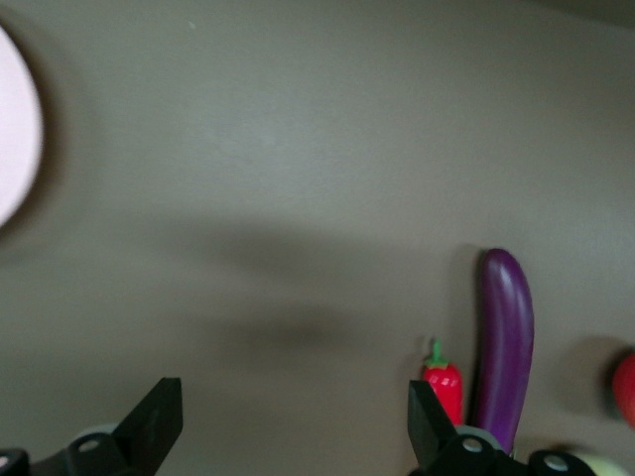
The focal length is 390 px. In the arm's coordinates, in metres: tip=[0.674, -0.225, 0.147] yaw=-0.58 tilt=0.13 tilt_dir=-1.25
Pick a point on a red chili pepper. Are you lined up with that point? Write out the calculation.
Red chili pepper: at (440, 372)
Going straight down, the gripper lands at: (289, 286)
Error right in the image ≈ 0.125 m
Error up in the image ≈ -0.077 m
Image right, in the arm's axes = (cos(yaw), sin(yaw)) = (cos(-0.58), sin(-0.58)) = (0.836, -0.548)
Image up, in the arm's axes = (-sin(yaw), cos(yaw)) = (0.548, 0.836)
Move = error right * image right + error up * image up = 0.125 * (0.836, -0.548) + (-0.077) * (0.548, 0.836) = (0.062, -0.133) m
Target = tip + move = (0.674, -0.225) + (0.062, -0.133) = (0.736, -0.358) m
Distance to move = sqrt(0.062^2 + (-0.133)^2) = 0.147 m
Lined up (within 0.02 m)? 0.147 >= 0.02, so no
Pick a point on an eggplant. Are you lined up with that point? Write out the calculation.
Eggplant: at (506, 297)
Going straight down, the gripper lands at: (289, 286)
Error right in the image ≈ 0.173 m
Error up in the image ≈ -0.010 m
Image right, in the arm's axes = (cos(yaw), sin(yaw)) = (cos(-0.58), sin(-0.58)) = (0.836, -0.548)
Image up, in the arm's axes = (-sin(yaw), cos(yaw)) = (0.548, 0.836)
Move = error right * image right + error up * image up = 0.173 * (0.836, -0.548) + (-0.010) * (0.548, 0.836) = (0.139, -0.103) m
Target = tip + move = (0.674, -0.225) + (0.139, -0.103) = (0.813, -0.328) m
Distance to move = sqrt(0.139^2 + (-0.103)^2) = 0.173 m
Lined up (within 0.02 m)? 0.173 >= 0.02, so no
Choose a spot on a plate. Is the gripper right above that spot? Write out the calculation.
Plate: at (21, 111)
Going straight down, the gripper lands at: (289, 286)
Error right in the image ≈ -0.184 m
Error up in the image ≈ 0.138 m
Image right, in the arm's axes = (cos(yaw), sin(yaw)) = (cos(-0.58), sin(-0.58)) = (0.836, -0.548)
Image up, in the arm's axes = (-sin(yaw), cos(yaw)) = (0.548, 0.836)
Move = error right * image right + error up * image up = -0.184 * (0.836, -0.548) + 0.138 * (0.548, 0.836) = (-0.078, 0.216) m
Target = tip + move = (0.674, -0.225) + (-0.078, 0.216) = (0.596, -0.009) m
Distance to move = sqrt((-0.078)^2 + 0.216^2) = 0.230 m
Lined up (within 0.02 m)? 0.230 >= 0.02, so no
